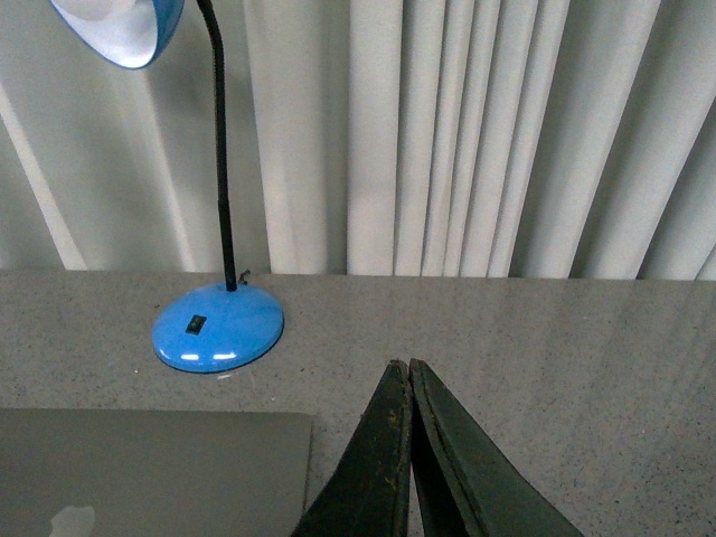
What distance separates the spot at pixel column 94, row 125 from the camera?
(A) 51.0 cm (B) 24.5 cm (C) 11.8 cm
A
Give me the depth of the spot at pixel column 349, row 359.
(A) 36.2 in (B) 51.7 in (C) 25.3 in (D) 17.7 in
D
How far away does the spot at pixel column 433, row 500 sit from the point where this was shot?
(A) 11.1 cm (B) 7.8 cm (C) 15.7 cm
B
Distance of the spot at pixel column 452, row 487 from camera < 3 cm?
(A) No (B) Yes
A
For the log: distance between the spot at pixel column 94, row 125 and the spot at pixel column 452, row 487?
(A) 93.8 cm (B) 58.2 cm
B
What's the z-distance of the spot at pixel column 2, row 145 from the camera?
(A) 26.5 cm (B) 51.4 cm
B
